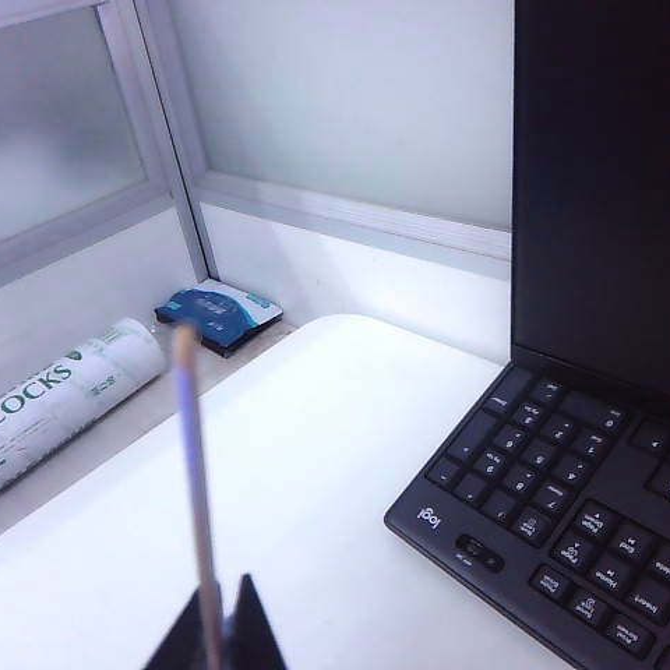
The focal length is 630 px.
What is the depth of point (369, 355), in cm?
54.4
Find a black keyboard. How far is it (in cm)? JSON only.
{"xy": [567, 503], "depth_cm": 34.2}
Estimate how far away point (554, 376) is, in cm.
37.8
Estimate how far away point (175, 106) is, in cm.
66.7
